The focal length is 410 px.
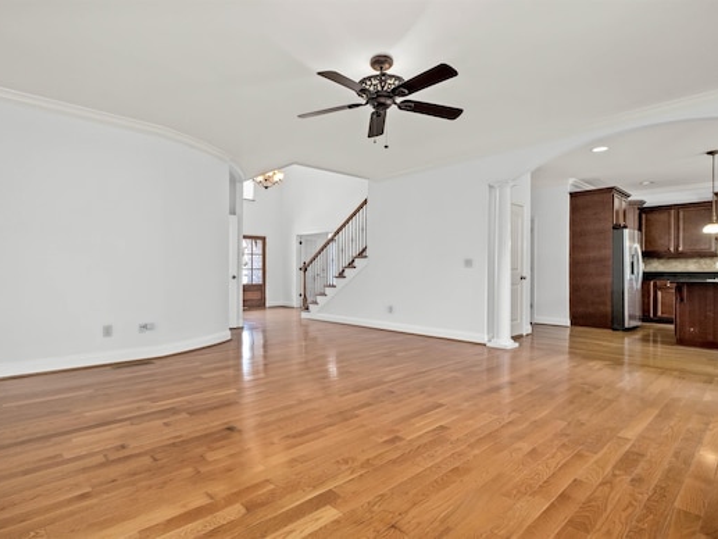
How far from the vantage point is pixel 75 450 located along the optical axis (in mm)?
2241

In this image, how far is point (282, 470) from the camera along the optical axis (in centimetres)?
209

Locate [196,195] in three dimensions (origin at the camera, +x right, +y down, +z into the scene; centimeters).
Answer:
(-214, -97, 524)

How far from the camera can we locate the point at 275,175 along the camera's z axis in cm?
868

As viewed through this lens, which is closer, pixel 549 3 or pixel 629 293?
pixel 549 3

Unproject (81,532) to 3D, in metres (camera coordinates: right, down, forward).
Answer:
(-1.09, 1.03, 1.53)

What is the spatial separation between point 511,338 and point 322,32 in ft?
16.8

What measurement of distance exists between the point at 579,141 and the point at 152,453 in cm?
530

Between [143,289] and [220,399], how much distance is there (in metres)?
2.16

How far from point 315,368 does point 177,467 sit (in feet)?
7.34

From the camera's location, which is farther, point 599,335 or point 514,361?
point 599,335

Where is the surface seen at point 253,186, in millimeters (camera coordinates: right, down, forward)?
(-2866, -2227, 10851)

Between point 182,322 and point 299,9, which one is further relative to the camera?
point 182,322

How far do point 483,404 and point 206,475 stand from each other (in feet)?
6.94

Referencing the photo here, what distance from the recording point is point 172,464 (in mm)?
2110

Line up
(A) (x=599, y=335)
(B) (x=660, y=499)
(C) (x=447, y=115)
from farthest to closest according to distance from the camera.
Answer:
1. (A) (x=599, y=335)
2. (C) (x=447, y=115)
3. (B) (x=660, y=499)

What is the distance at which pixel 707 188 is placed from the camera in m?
8.31

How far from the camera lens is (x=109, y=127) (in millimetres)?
4358

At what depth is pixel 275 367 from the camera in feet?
14.1

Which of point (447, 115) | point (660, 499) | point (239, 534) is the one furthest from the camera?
point (447, 115)

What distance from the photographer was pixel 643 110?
434 cm

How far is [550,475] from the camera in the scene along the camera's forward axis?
2132mm

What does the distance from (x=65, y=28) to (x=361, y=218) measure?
6171 mm
